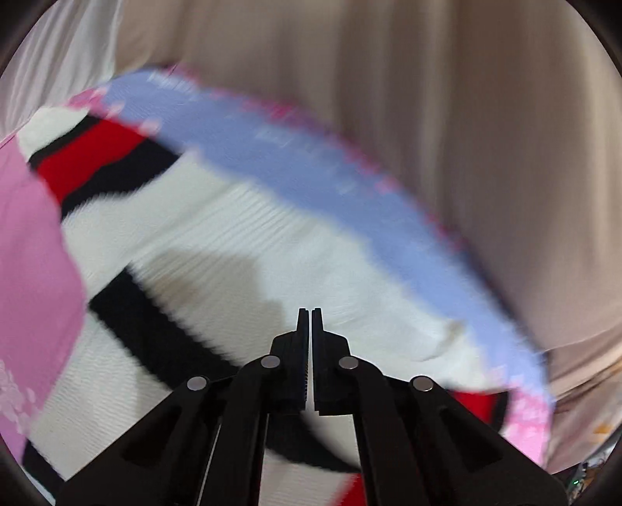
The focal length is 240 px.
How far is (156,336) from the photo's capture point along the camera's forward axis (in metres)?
0.13

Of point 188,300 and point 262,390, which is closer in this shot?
point 262,390

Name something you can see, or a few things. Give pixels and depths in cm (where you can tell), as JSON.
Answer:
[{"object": "small white knit sweater", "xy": [241, 233], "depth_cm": 19.6}, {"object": "lilac band", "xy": [311, 171]}, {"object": "beige curtain", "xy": [466, 136], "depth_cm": 27.0}]

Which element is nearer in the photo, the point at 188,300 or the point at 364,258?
the point at 188,300

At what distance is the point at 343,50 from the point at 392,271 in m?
0.35

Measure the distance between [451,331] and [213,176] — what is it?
0.32 metres

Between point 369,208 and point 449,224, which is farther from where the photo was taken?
point 449,224

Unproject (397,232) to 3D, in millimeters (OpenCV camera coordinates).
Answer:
(109, -27, 285)

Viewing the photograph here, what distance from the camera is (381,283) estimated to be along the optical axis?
233 mm

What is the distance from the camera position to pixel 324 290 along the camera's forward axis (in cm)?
20.1

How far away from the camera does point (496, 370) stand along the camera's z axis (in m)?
0.25

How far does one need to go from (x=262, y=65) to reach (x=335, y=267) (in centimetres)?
39.5

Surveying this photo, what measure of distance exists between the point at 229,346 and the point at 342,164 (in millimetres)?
268

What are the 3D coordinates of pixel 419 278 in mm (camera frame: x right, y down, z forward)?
(130, 29, 263)

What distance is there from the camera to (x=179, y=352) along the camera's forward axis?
13.0 cm

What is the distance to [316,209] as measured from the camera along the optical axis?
246 mm

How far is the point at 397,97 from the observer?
0.30 m

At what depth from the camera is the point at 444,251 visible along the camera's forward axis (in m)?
0.32
